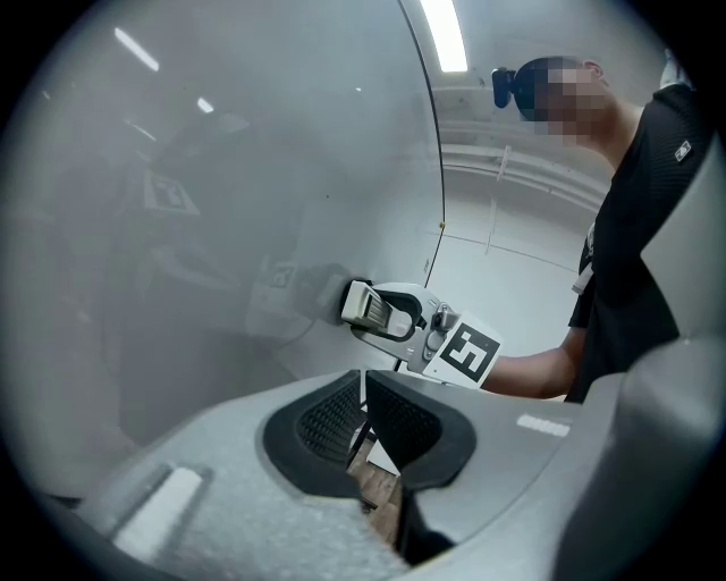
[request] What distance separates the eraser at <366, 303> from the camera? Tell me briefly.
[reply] Estimated at 0.233 m.
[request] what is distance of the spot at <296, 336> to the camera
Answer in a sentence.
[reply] The spot at <296, 336> sits about 0.189 m away.
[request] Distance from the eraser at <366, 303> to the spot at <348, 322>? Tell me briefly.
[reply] Roughly 0.051 m.
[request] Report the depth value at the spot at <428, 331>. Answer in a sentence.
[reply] The spot at <428, 331> sits about 0.223 m away.
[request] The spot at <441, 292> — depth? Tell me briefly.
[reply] About 1.521 m from the camera.
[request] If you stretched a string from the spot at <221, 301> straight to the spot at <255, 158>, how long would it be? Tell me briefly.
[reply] ~0.112 m
